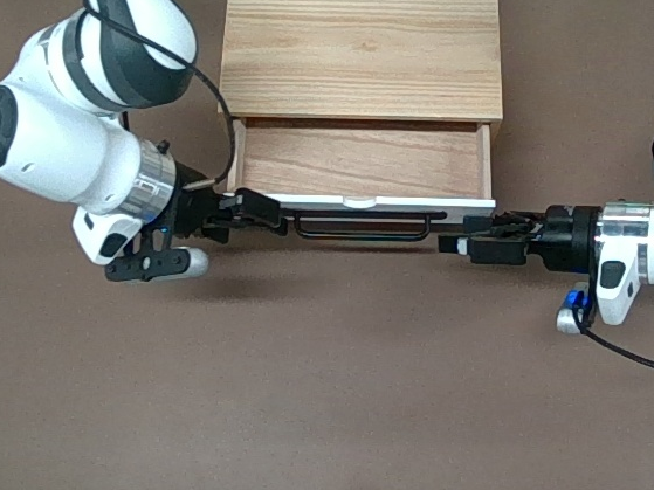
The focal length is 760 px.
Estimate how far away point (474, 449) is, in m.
1.005
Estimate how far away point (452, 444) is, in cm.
100.8
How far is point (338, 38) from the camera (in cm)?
96.2
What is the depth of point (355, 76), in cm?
94.2
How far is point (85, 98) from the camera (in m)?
0.693
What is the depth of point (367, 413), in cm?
102.2
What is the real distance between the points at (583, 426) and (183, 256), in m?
0.599
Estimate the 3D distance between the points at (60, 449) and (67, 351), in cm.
12.8
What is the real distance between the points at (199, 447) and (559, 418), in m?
0.480
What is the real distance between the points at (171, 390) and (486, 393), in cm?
42.5
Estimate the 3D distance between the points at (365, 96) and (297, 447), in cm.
46.7
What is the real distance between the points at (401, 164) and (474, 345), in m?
0.273
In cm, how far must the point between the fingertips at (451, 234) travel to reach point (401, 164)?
13.8
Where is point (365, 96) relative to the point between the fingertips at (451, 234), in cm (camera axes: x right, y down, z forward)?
-10.0, -16.8, 3.0
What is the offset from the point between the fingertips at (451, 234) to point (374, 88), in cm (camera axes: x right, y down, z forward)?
-8.9, -17.8, 3.2
